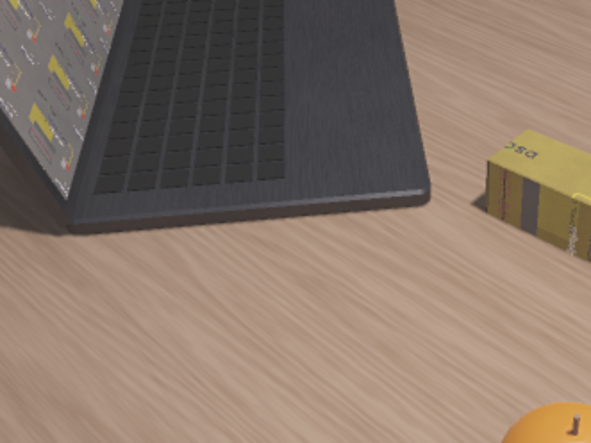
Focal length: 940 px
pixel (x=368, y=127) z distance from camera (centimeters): 59.9
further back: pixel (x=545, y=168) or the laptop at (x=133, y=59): laptop at (x=133, y=59)
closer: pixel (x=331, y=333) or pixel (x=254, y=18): pixel (x=331, y=333)
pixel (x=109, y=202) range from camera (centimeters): 56.4
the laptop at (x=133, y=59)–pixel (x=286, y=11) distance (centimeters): 12.4
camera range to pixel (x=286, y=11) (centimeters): 73.6
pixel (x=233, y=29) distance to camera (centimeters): 71.9
